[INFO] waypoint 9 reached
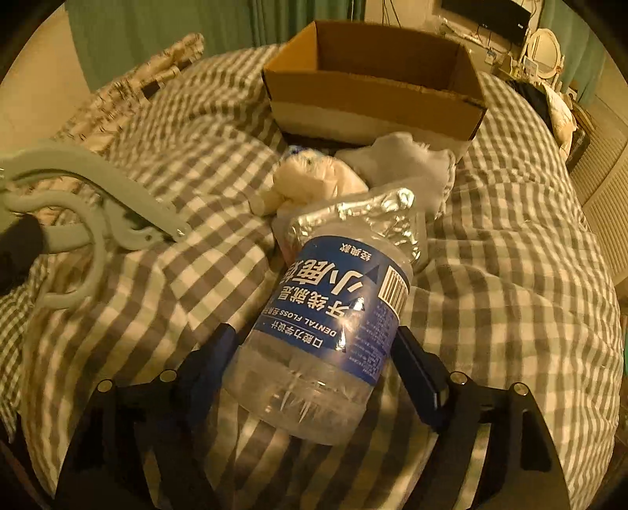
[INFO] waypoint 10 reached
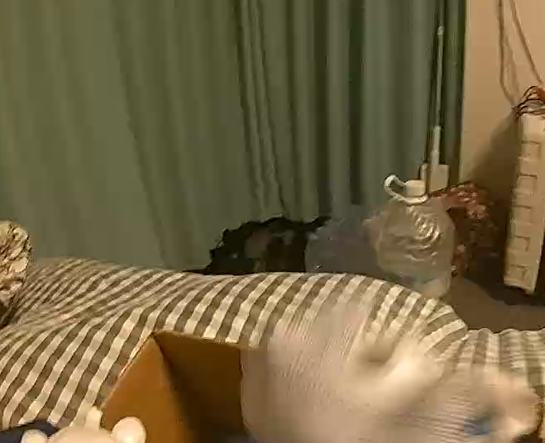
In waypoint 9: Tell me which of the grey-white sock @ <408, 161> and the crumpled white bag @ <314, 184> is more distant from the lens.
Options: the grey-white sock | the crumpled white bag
the grey-white sock
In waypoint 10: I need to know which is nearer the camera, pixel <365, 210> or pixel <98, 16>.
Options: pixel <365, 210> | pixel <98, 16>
pixel <98, 16>
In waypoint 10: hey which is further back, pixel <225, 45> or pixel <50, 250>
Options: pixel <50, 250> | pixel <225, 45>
pixel <225, 45>
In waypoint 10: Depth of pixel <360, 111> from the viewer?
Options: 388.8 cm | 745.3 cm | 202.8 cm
202.8 cm
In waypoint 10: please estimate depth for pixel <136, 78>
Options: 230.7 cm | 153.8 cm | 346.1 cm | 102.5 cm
153.8 cm
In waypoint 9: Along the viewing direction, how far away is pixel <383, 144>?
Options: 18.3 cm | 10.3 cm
18.3 cm
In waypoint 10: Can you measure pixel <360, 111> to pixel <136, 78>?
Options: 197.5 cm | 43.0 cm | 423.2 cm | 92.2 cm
92.2 cm
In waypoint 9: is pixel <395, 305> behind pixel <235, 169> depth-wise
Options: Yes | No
No
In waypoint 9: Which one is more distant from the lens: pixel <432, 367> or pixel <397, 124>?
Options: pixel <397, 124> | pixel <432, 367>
pixel <397, 124>
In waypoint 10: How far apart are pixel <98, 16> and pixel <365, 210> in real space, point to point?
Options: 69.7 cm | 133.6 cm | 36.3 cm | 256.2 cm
133.6 cm
